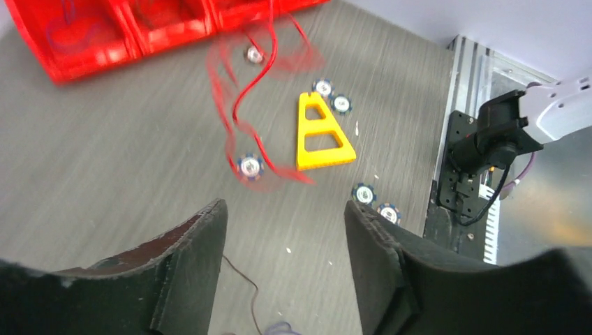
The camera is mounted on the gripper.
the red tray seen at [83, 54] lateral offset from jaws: Left by 0.29 m
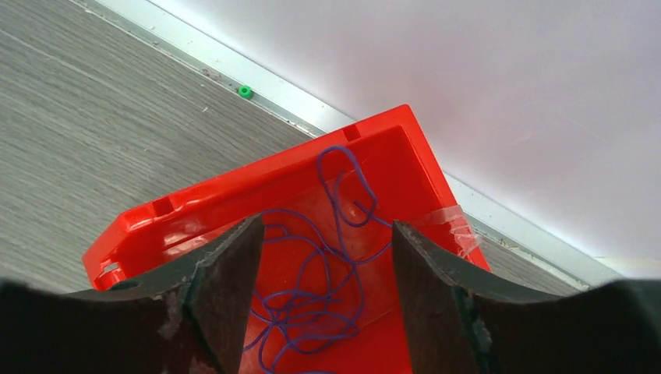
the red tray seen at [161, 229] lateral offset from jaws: Left by 0.07 m
